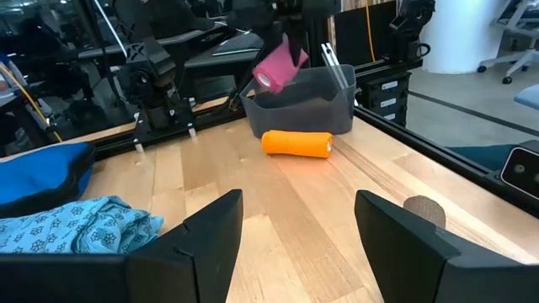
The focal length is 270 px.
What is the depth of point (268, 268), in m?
0.284
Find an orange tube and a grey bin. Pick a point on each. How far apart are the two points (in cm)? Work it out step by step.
Orange tube: at (309, 144), depth ≈ 42.3 cm
Grey bin: at (312, 108), depth ≈ 45.8 cm
Gap across the image ≈ 6.3 cm
Depth gap = 45.8 − 42.3 = 3.5 cm
Distance = √(gap across the image² + depth gap²) = √(6.3² + 3.5²) = 7.2 cm
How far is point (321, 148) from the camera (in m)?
0.417
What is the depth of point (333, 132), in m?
0.481
